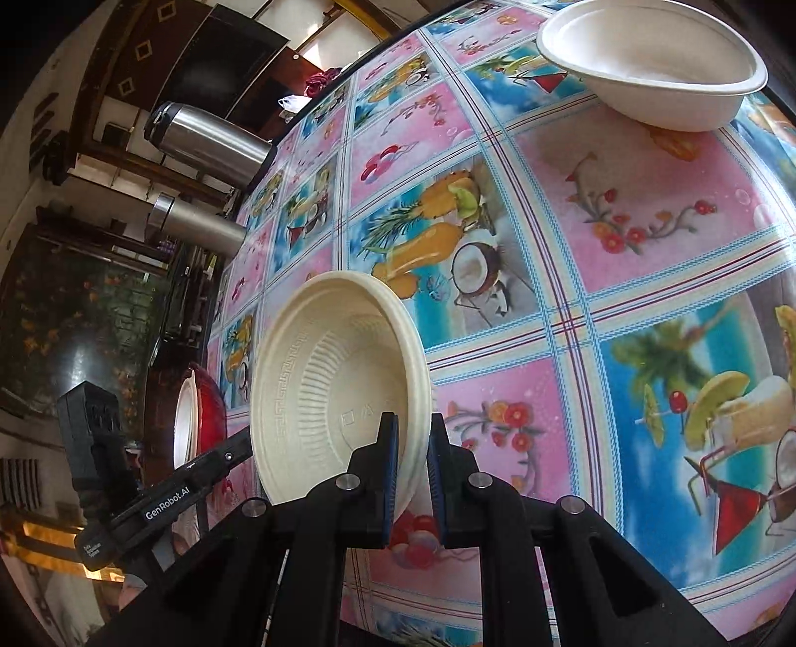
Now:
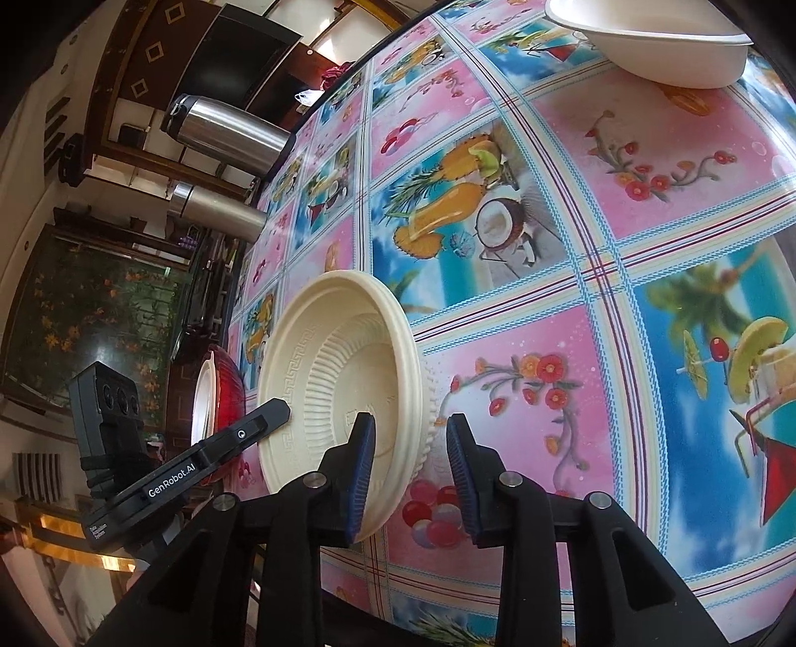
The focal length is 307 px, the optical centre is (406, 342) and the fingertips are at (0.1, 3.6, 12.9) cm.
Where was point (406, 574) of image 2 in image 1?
[387, 591]
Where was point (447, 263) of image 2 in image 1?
[423, 306]
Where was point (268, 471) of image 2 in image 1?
[268, 483]
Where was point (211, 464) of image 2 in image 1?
[204, 487]
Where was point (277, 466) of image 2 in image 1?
[276, 477]
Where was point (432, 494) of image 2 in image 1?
[408, 522]
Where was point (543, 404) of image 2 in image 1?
[509, 447]
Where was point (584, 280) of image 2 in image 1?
[553, 333]
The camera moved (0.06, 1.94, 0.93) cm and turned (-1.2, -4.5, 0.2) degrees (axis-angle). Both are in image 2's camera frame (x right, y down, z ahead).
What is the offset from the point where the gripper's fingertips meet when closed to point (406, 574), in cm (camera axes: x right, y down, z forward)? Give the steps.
Match in image 1: (387, 591)
Lens distortion: too large to triangulate
Estimated depth ≈ 13.9 cm
Right of the camera ≈ 0.0 cm
Down from the camera ≈ 13.2 cm
Offset = (right, down, depth) - fingertips = (0.0, 13.2, 13.9) - (0.1, 3.6, 12.9) = (-0.1, 9.6, 1.0) cm
Would closing now pinch that exact spot? no
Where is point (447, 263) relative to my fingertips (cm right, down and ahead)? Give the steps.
Match in image 1: (423, 306)
Lens distortion: small
With the camera's turn undone = (423, 306) rotated by (1.2, 4.5, -0.2) degrees = (447, 299)
Disparity in y = 299 - 263 = 36 px
Pixels from centre = 299 - 342 = -43 px
Depth = (focal length × move down - pixels from centre × move ahead) / disparity = (307 × 1.94 - (-43) × 0.93) / 36 = (595.58 - (-39.99)) / 36 = 635.57 / 36 = 17.7 cm
Right of the camera = (x - centre x) × depth / focal length = (447 - 406) × 17.7 / 307 = 2.4 cm
Down from the camera = (y - centre y) × depth / focal length = (263 - 342) × 17.7 / 307 = -4.6 cm
Offset = (right, down, depth) - fingertips = (2.4, -4.6, 17.7) - (0.1, 3.6, 12.9) = (2.3, -8.2, 4.8) cm
Would closing now pinch that exact spot? no
